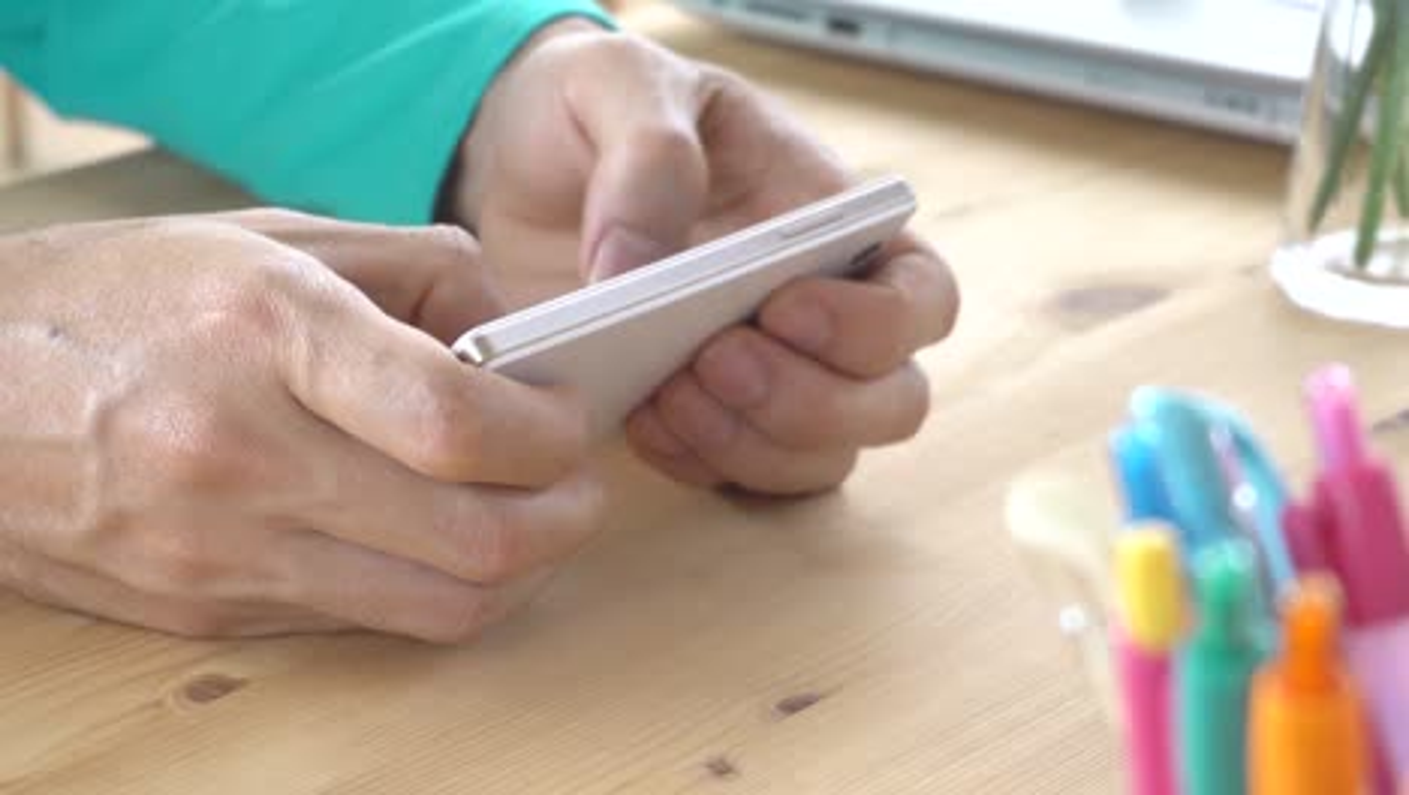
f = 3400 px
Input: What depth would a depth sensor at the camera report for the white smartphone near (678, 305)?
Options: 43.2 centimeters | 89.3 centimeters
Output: 89.3 centimeters
